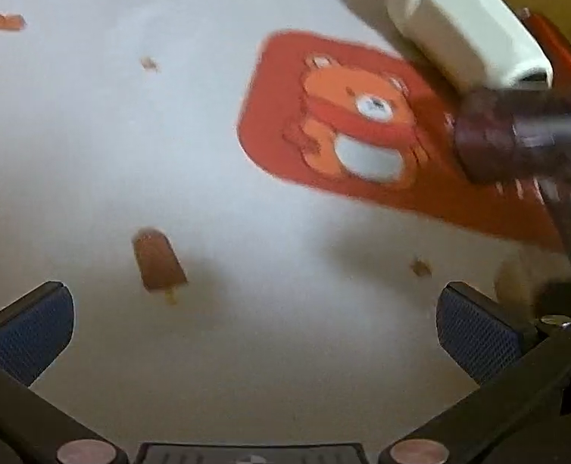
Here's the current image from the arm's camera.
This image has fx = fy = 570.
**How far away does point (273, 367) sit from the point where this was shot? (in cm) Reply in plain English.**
Point (273, 367) sits about 25.0 cm away.

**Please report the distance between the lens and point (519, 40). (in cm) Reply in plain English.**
Around 38.0 cm.

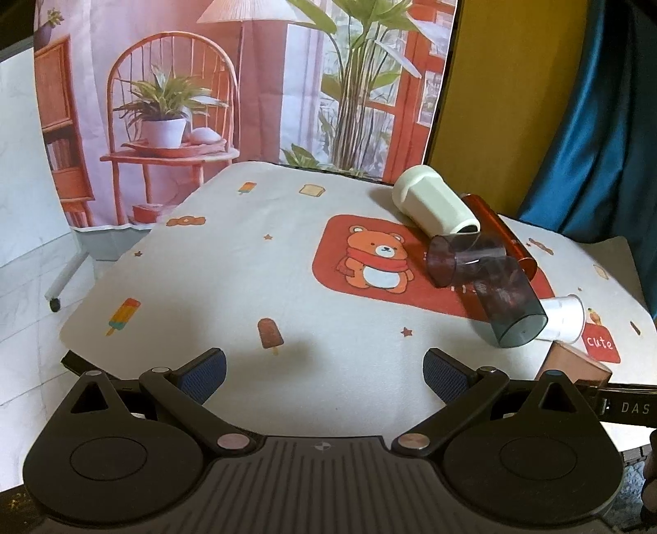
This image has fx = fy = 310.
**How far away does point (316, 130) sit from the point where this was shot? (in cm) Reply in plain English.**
Point (316, 130) sits about 71.2 cm away.

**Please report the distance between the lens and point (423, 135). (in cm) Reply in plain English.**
Around 70.7 cm.

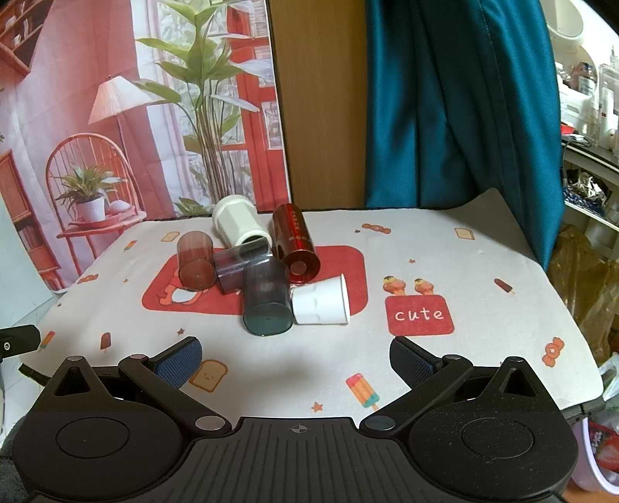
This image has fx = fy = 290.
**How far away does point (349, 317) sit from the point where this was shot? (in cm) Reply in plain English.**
Point (349, 317) sits about 38.6 cm away.

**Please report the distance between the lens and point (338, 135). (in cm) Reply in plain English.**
Around 63.1 cm.

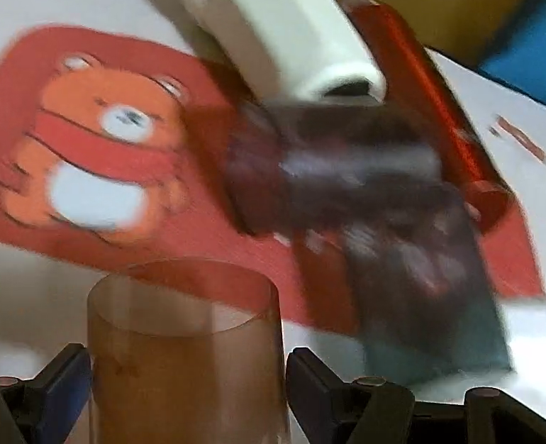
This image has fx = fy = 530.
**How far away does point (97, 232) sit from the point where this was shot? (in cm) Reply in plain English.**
Point (97, 232) sits about 23.5 cm away.

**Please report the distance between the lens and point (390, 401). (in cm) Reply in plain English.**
Around 9.7 cm.

